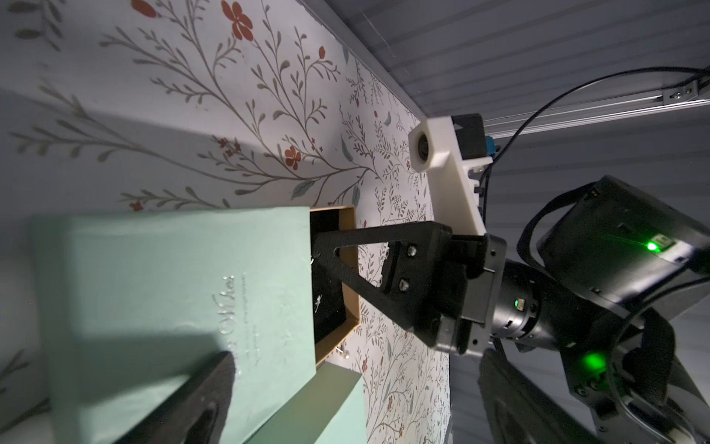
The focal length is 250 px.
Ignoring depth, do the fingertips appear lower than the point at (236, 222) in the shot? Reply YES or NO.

YES.

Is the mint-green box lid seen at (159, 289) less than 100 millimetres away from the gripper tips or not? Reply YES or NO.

YES.

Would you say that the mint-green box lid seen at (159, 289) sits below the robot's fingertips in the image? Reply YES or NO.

NO.

